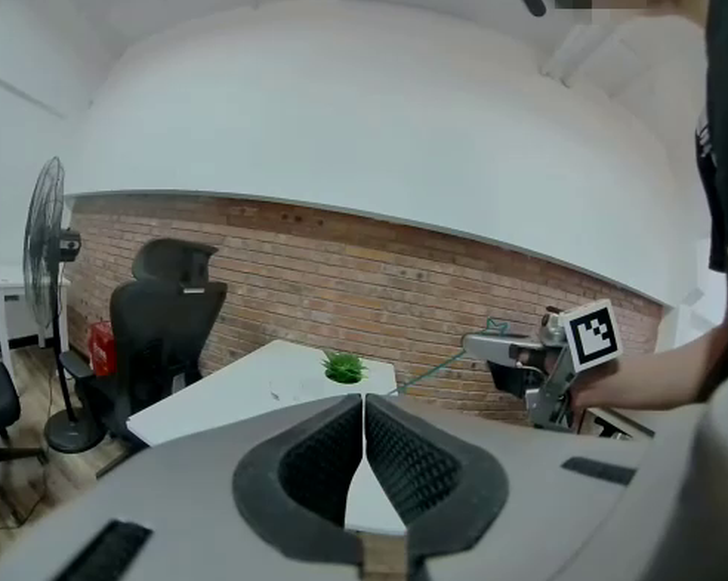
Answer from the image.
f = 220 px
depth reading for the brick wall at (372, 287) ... 1081 mm
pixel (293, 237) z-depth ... 1068 mm
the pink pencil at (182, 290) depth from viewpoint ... No pink pencil in this image
